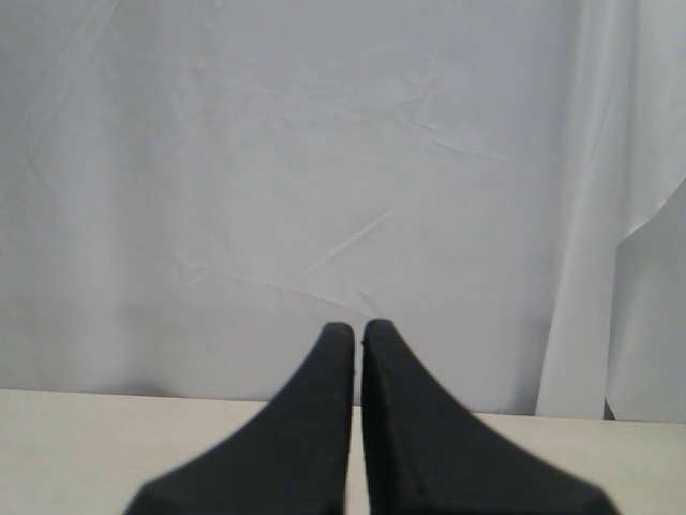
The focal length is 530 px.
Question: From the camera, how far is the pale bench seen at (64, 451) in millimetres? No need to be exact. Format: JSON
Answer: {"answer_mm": 604}

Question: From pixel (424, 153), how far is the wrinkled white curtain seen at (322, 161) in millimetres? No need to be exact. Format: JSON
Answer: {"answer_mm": 140}

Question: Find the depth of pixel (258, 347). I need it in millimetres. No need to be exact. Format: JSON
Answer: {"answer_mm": 759}

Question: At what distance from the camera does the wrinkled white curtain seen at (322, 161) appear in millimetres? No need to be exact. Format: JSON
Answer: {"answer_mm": 722}

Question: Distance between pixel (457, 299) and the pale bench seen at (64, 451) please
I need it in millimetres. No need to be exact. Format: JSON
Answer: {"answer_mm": 521}

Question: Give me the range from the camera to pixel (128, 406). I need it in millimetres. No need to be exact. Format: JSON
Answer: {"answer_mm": 715}

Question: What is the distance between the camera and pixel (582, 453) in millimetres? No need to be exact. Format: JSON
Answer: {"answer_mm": 655}

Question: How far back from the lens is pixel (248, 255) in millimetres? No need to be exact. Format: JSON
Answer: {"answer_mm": 744}

